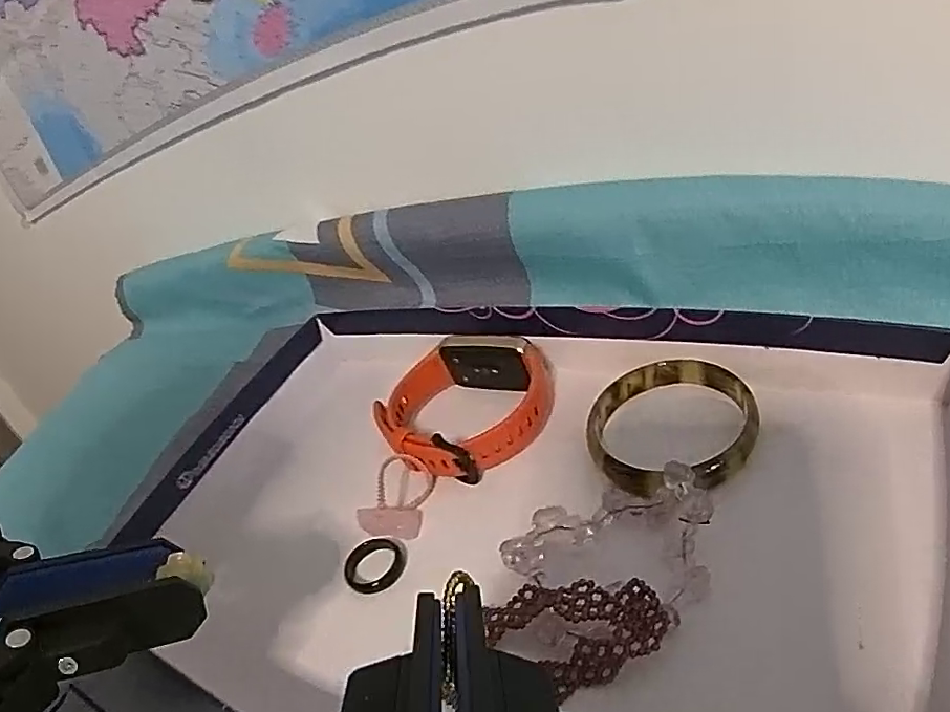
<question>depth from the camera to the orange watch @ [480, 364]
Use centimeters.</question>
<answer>26.4 cm</answer>
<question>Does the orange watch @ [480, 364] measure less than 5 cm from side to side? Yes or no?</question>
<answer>No</answer>
